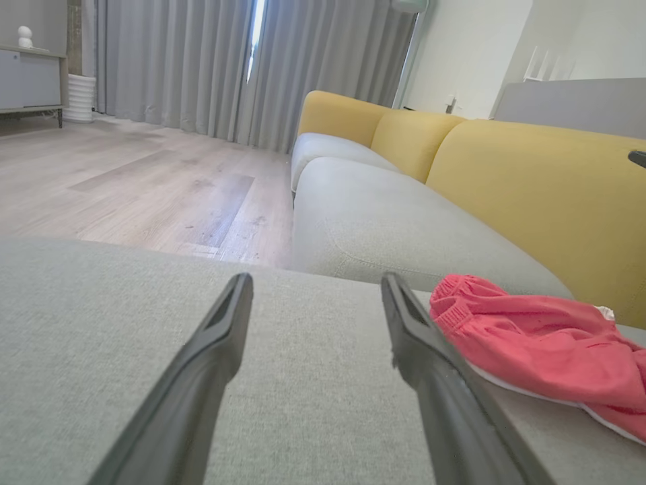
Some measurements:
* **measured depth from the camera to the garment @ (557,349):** 11.5 in
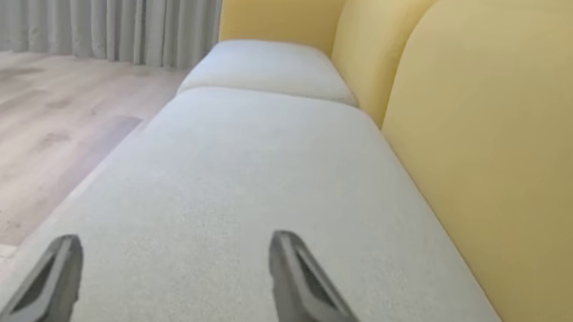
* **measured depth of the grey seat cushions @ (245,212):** 24.2 in
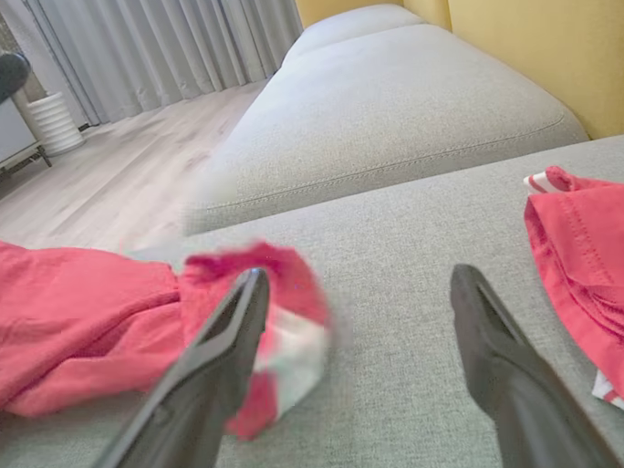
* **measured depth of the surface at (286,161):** 24.1 in
